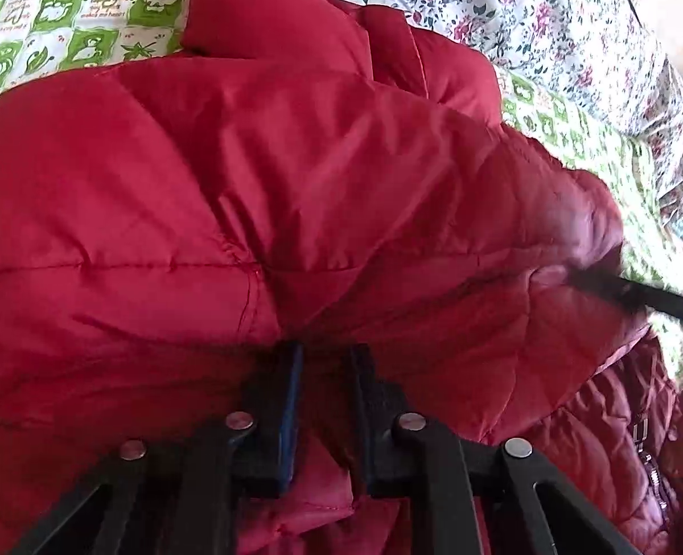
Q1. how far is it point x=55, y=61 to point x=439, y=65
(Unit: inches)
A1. ~11.0 inches

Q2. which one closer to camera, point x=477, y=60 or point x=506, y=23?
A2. Point x=477, y=60

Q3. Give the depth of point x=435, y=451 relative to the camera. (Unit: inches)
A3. ~2.7 inches

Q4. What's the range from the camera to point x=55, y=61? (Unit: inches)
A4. ~5.6 inches

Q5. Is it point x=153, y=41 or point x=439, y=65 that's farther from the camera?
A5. Point x=439, y=65

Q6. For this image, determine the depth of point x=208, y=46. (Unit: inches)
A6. ~6.3 inches

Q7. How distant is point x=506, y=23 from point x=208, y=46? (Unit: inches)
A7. ~13.0 inches

